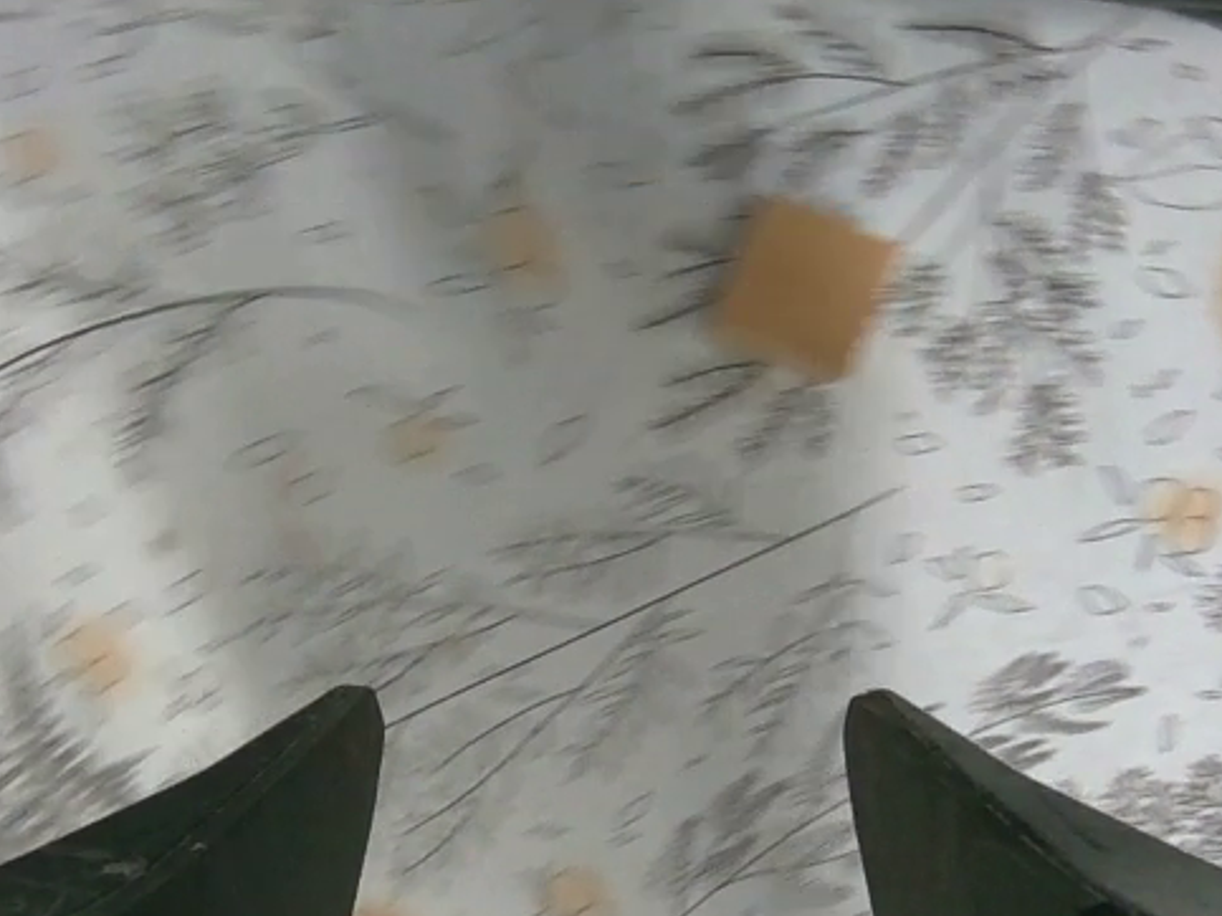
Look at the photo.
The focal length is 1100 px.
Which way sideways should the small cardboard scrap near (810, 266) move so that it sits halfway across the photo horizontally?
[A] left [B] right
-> [A] left
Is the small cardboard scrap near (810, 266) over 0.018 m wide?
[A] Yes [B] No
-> [A] Yes
